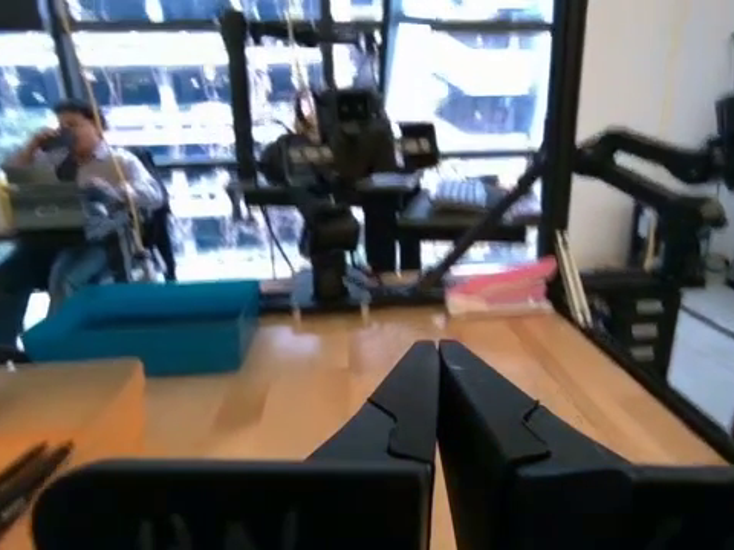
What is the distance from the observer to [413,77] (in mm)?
3041

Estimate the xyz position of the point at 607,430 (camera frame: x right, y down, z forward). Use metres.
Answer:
(0.239, 0.154, 0.475)

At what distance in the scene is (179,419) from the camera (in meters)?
0.527

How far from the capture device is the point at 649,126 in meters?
2.979

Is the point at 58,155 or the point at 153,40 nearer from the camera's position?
the point at 58,155

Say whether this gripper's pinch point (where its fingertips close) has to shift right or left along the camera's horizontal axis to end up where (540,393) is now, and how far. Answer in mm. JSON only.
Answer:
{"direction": "right", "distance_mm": 180}

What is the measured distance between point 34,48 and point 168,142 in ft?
2.773

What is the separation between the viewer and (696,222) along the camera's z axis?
0.787 m

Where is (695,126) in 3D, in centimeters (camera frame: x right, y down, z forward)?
(205.9, -93.6, 299.2)

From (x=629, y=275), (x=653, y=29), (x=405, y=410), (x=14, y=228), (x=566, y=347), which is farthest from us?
(x=653, y=29)

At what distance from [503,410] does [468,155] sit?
10.685ft

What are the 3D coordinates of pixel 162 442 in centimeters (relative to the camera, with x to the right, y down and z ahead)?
(-19.9, 16.4, 49.0)

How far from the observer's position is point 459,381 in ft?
0.270

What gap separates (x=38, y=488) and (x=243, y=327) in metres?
0.270

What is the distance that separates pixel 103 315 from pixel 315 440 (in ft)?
1.511

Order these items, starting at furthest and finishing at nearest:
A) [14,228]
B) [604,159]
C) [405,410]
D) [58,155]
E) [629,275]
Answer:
[58,155] > [14,228] > [629,275] > [604,159] > [405,410]

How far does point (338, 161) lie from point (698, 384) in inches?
92.60

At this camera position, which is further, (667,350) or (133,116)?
(133,116)

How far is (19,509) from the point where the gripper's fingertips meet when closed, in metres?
0.452

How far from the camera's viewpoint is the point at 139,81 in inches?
116.75

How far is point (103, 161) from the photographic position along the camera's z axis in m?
2.454

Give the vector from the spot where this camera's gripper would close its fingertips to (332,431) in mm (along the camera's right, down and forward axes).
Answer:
(-49, 136, 385)

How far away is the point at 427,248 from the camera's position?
48.42 inches

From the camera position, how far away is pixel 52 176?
2.060m

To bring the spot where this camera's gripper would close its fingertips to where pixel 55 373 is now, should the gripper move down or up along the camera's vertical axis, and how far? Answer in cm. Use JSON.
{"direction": "down", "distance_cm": 7.9}

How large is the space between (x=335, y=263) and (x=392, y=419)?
2.359ft

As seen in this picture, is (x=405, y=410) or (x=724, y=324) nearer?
(x=405, y=410)
